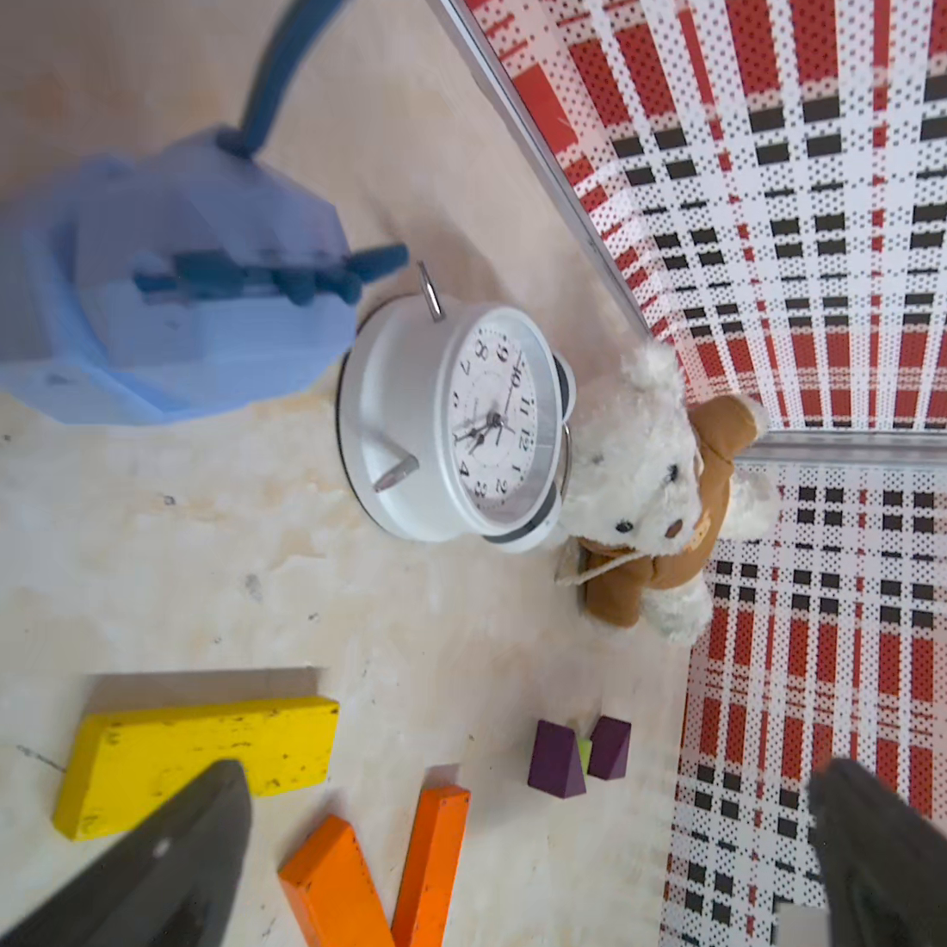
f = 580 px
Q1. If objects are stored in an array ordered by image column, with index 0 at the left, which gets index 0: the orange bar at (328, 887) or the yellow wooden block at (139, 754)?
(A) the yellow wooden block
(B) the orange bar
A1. A

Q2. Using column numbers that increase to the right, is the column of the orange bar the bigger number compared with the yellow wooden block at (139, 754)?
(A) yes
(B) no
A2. A

